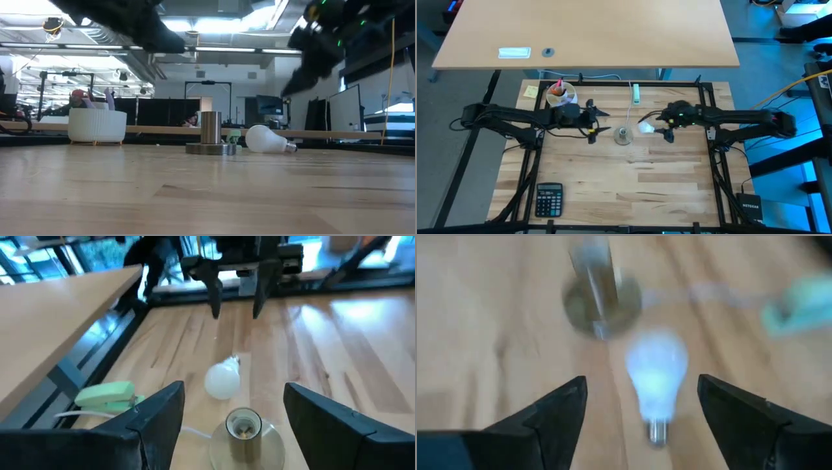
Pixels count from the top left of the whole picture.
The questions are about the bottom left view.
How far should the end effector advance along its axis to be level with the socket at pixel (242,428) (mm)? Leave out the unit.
95

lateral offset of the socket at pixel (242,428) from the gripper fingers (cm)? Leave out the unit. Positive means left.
-2.7

